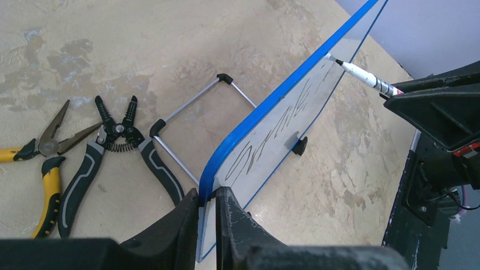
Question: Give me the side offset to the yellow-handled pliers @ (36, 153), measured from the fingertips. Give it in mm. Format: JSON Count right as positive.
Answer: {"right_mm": -187}

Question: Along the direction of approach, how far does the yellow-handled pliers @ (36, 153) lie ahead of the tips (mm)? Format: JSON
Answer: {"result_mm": 95}

